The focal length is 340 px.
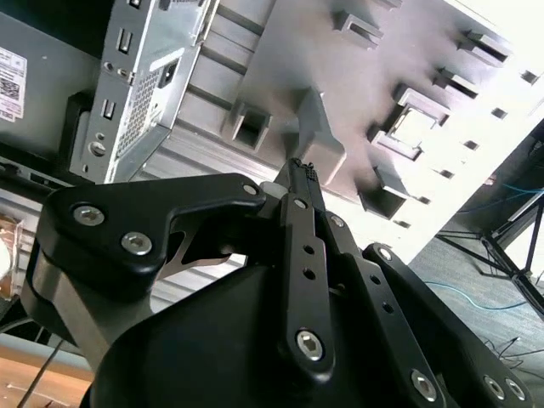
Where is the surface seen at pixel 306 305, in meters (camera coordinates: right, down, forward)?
(0.008, 0.022, 0.073)

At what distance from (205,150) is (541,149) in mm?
1365

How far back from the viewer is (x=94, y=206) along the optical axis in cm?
7.8

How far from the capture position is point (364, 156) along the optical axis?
369 millimetres

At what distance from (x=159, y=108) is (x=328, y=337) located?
0.315 m

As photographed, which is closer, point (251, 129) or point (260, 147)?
point (251, 129)

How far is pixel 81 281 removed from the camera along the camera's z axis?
72 mm

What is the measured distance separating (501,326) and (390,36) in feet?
6.587

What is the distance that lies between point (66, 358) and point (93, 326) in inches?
40.79

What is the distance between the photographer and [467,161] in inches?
14.82

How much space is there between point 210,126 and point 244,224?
271 millimetres

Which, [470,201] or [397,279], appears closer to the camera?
[397,279]

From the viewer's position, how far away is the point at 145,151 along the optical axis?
0.993 feet

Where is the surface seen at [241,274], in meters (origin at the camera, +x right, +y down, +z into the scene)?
(-0.007, 0.018, 0.084)

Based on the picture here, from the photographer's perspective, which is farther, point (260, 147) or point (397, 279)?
point (260, 147)

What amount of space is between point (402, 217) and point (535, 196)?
3.096 feet

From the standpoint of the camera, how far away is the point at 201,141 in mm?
375

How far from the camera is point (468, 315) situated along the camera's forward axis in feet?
5.657

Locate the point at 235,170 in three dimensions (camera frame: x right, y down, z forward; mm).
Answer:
(-42, -37, 392)

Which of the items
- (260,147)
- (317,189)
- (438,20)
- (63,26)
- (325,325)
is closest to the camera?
(325,325)

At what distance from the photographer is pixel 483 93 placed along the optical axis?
0.335 m

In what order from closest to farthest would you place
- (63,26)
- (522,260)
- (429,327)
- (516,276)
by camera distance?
(429,327), (63,26), (516,276), (522,260)

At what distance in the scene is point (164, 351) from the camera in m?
0.058
